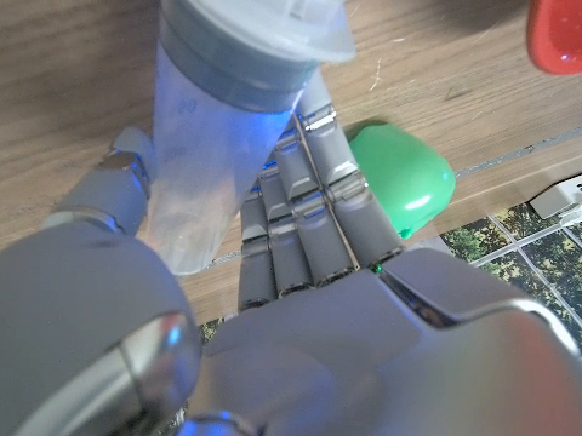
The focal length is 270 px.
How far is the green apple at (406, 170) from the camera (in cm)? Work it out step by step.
Actual size ≈ 6.6 cm
Edges: (377, 124), (434, 216)
Size in pixels = √((434 − 377)² + (216 − 124)²) = 108 px
Distance = focal length × actual size ÷ size in pixels = 270 × 6.6 ÷ 108 = 16.5 cm
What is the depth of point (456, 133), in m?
0.237
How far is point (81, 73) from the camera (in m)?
0.099
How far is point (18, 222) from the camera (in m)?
0.145
